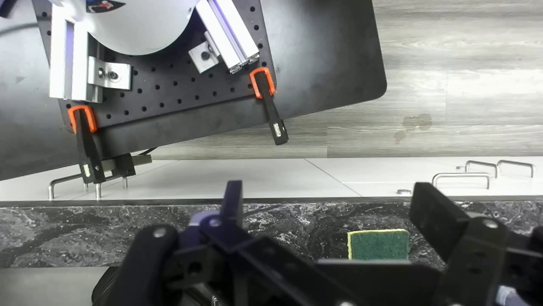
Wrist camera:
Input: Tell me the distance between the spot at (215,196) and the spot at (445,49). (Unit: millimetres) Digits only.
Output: 1001
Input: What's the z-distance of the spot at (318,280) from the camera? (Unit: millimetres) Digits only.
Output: 77
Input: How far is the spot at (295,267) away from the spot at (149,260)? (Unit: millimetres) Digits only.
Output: 44
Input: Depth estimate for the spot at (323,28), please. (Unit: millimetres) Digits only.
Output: 488
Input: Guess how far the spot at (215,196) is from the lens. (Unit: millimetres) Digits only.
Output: 462
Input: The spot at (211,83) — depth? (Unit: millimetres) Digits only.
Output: 467
